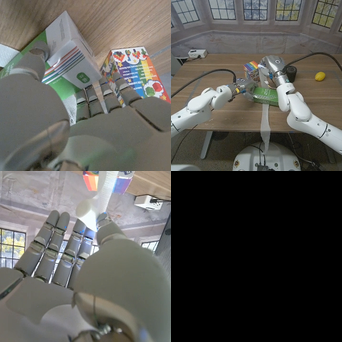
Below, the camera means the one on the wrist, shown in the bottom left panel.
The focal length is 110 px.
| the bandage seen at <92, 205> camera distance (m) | 0.12 |
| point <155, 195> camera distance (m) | 0.68 |
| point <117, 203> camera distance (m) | 0.71 |
